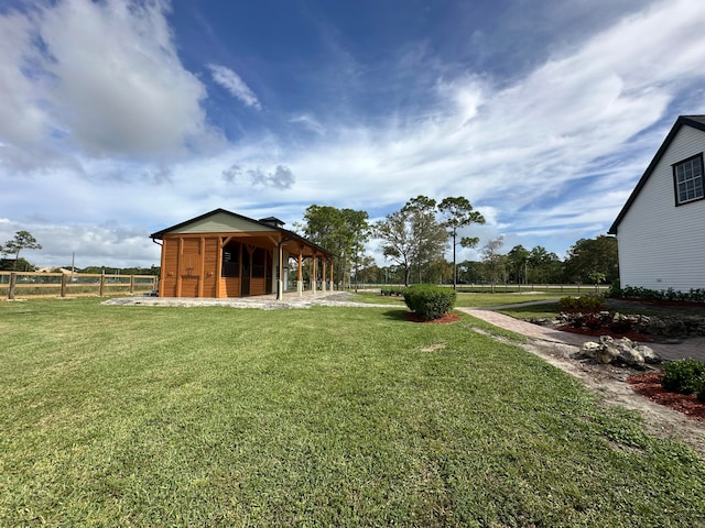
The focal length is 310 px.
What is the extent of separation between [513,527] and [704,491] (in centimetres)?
136

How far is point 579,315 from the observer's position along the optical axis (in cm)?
859

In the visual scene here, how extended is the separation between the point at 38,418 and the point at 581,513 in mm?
4312

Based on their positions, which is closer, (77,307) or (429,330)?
(429,330)

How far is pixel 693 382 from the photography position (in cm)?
339

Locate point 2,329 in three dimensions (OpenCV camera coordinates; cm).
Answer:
(-736, 138, 646)

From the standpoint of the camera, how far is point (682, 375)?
11.6 feet

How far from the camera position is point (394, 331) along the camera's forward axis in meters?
7.00

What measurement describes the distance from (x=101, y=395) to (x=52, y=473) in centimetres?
140

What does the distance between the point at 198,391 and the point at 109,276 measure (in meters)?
16.8

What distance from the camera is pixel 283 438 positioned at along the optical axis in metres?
2.53

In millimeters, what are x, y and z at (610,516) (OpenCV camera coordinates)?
(1461, 1430, 1738)

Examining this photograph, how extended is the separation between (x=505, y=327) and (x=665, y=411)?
507 centimetres

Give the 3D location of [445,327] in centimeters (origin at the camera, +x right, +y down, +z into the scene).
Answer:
(233, 158, 768)

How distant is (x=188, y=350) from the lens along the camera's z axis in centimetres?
518

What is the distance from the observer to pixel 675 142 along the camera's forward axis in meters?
11.4

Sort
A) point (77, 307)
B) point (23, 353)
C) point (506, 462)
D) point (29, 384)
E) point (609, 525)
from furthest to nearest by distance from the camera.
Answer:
point (77, 307), point (23, 353), point (29, 384), point (506, 462), point (609, 525)

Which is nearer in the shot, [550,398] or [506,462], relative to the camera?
[506,462]

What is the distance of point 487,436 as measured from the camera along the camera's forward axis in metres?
2.58

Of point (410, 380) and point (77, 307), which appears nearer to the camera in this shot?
point (410, 380)

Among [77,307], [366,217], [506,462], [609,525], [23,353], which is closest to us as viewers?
[609,525]

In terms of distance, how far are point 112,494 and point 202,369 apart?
242 centimetres

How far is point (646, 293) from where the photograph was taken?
11.9 meters
